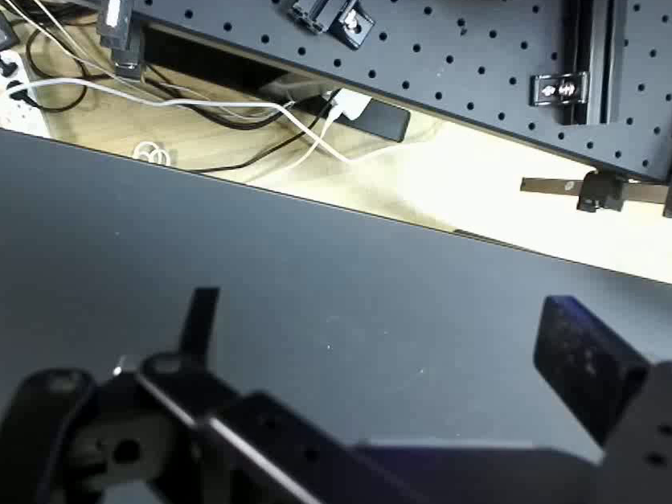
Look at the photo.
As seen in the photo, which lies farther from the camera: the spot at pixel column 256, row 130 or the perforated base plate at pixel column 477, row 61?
spot at pixel column 256, row 130

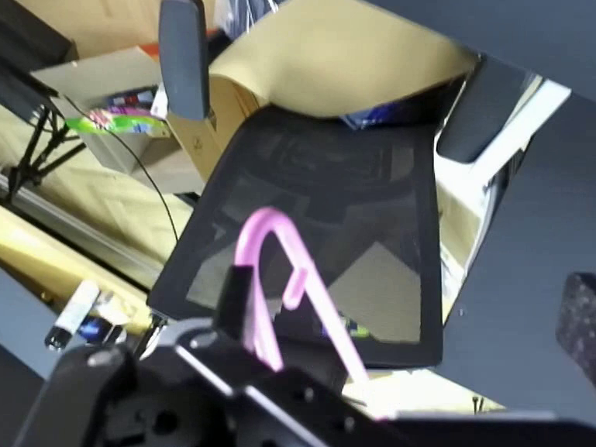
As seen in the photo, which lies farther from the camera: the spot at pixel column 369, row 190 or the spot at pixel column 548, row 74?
spot at pixel column 369, row 190

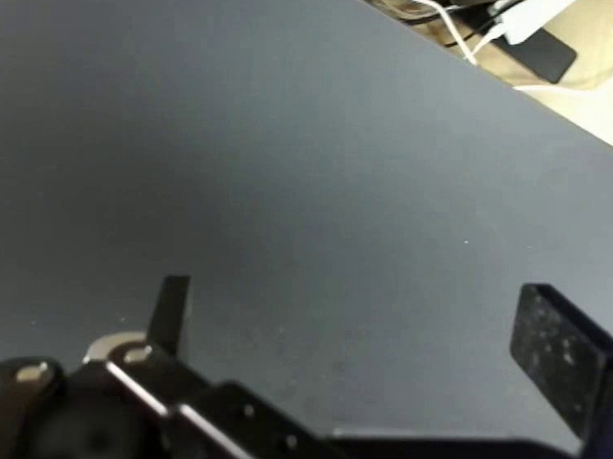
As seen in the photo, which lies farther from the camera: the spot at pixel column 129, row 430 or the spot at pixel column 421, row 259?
spot at pixel column 421, row 259

